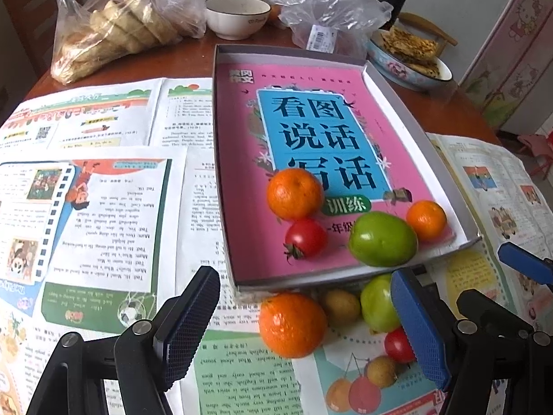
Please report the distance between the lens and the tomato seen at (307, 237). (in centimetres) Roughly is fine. 19
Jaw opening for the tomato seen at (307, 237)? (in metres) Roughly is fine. 0.03
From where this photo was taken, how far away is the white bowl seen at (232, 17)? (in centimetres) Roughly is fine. 34
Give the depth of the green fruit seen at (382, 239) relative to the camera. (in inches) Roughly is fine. 7
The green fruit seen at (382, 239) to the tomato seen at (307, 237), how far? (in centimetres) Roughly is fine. 5
